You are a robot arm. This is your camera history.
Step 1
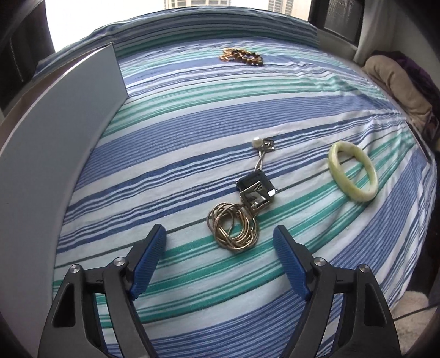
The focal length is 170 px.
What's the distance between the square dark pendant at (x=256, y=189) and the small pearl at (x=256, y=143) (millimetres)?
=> 53 mm
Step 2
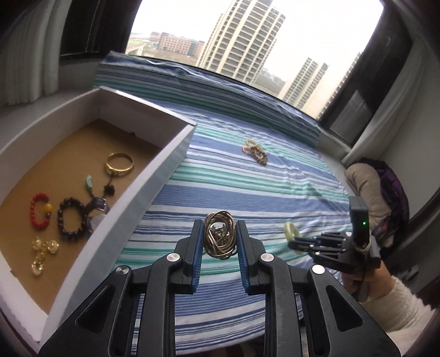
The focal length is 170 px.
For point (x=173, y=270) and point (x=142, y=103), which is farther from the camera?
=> point (x=142, y=103)
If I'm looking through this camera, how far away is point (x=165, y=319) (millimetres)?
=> 40 mm
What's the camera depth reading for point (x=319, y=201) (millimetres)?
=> 549 mm
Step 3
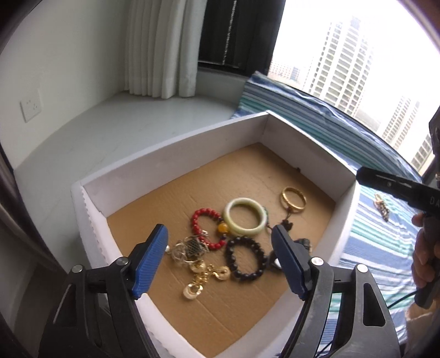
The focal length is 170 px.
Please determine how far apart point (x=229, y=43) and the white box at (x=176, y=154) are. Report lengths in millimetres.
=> 689 mm
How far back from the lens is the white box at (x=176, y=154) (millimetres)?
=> 295 mm
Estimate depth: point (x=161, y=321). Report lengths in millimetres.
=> 150 mm
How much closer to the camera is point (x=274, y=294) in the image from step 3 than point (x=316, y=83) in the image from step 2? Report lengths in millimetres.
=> 595 mm
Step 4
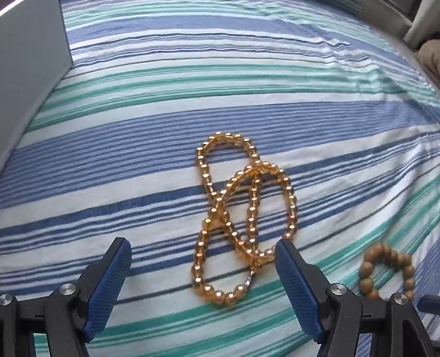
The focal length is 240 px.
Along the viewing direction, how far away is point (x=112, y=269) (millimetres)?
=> 86 mm
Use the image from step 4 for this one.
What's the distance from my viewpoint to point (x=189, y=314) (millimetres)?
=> 114 mm
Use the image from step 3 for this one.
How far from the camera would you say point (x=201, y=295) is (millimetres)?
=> 202 mm
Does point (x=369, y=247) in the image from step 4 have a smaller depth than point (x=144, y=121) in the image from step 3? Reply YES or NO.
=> YES
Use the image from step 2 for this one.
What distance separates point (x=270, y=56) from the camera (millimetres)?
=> 682 mm
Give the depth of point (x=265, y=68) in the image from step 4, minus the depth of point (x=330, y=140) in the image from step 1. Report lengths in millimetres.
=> 62 mm
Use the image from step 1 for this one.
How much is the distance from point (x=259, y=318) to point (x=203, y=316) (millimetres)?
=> 39 mm
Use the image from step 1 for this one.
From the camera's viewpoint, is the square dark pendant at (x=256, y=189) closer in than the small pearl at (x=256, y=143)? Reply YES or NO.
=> YES
